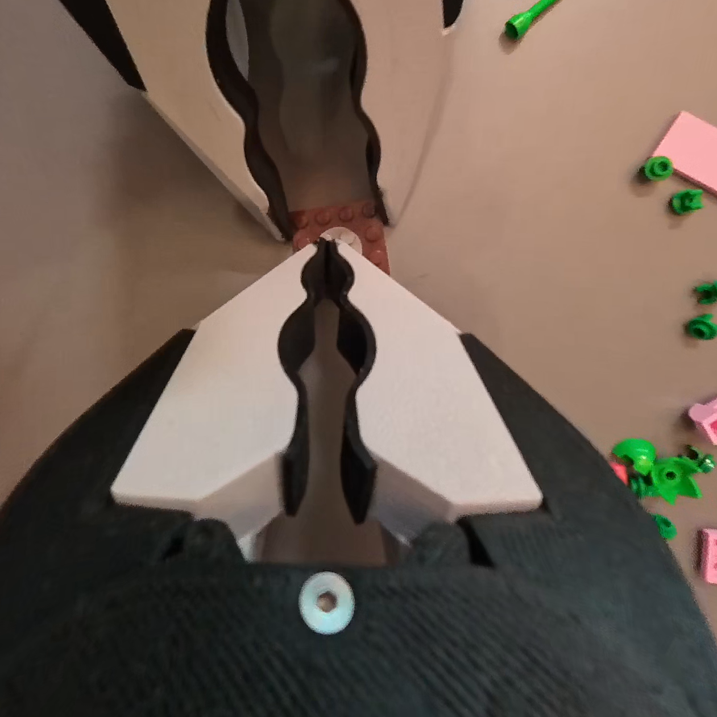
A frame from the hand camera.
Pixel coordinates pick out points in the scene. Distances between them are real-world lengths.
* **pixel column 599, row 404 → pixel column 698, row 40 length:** 12 centimetres
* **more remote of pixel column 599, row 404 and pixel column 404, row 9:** pixel column 599, row 404
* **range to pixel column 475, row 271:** 16 centimetres
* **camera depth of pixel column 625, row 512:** 7 centimetres
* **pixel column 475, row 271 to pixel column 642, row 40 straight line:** 9 centimetres
